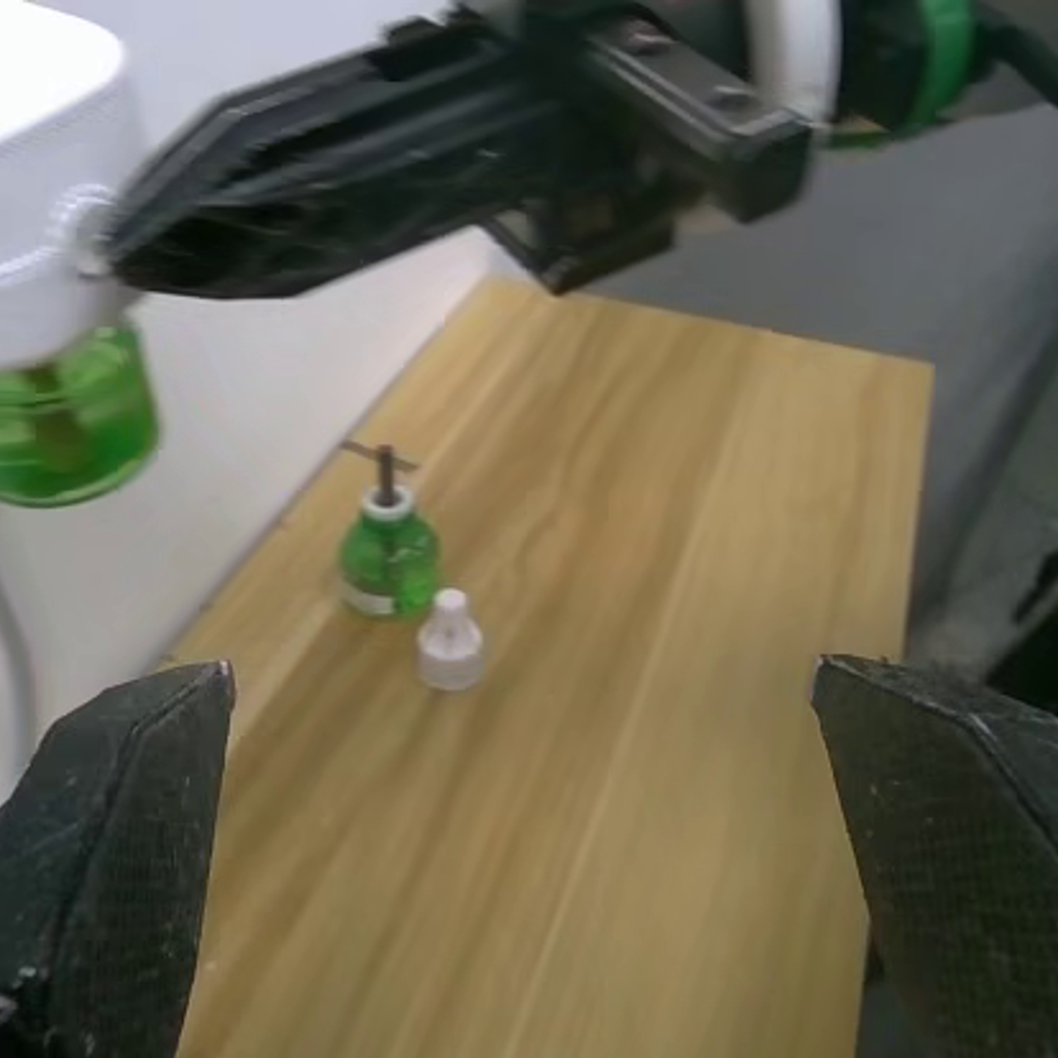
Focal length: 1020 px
[request] Seen from the camera, does reaching the green liquid bottle seen at column 44, row 407 from its left put the hand between the white cap seen at column 451, row 642 and the green liquid bottle seen at column 44, row 407?
[reply] No
[request] Of the white cap seen at column 451, row 642 or the green liquid bottle seen at column 44, row 407, which would a left-moving sweep hit last?
[reply] The green liquid bottle
[request] With a depth crop keeping only points closer than some threshold, which of the green liquid bottle seen at column 44, row 407 or the white cap seen at column 451, row 642 could be kept while the other is removed?
[reply] The green liquid bottle
